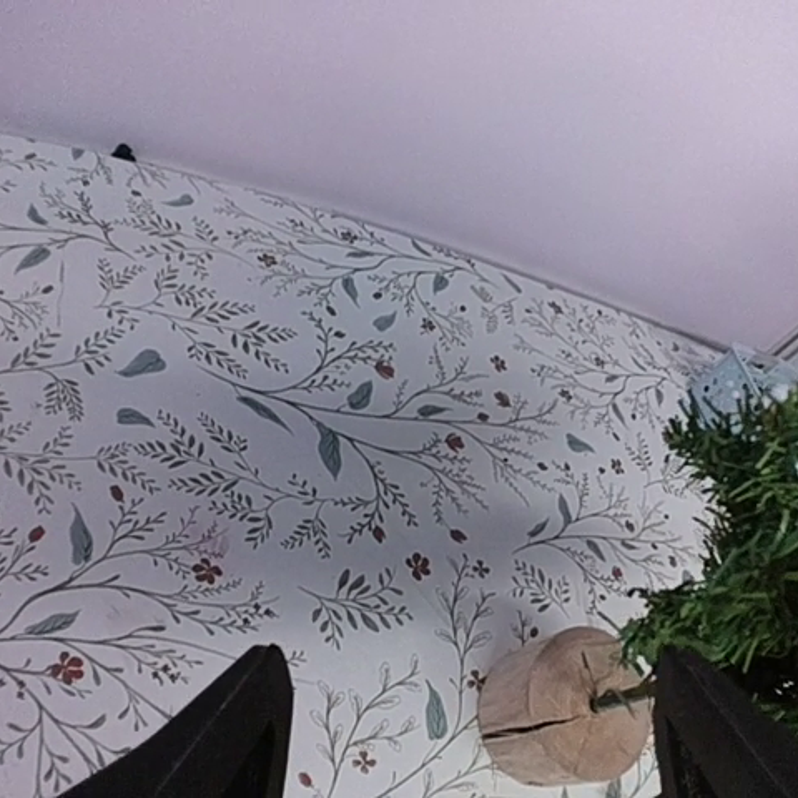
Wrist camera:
Say whether the stump seen at column 539, row 727 is left of the gripper. Answer: nope
Along the line the hand is pointing, how far ahead of the fingertips does the stump seen at column 539, row 727 lie? Answer: ~96 mm
